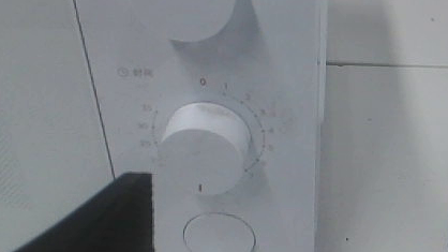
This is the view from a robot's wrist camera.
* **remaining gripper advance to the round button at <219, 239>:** 11.7 centimeters
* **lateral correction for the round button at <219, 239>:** left
